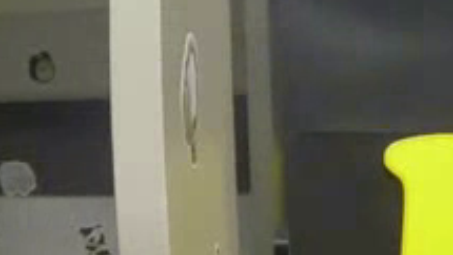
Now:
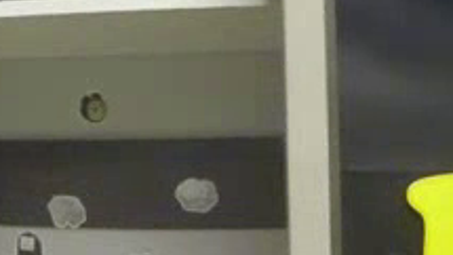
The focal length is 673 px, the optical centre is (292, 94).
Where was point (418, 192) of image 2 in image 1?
[395, 154]
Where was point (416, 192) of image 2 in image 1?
[393, 154]
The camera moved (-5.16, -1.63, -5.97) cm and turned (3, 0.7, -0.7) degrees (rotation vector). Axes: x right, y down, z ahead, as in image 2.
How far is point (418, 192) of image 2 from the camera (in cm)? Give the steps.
Match in image 1: (395, 154)
Lens distortion: too large to triangulate
Estimated depth ≈ 85.5 cm
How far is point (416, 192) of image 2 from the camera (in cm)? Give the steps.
Match in image 1: (393, 154)
Lens distortion: too large to triangulate
Estimated depth ≈ 85.5 cm
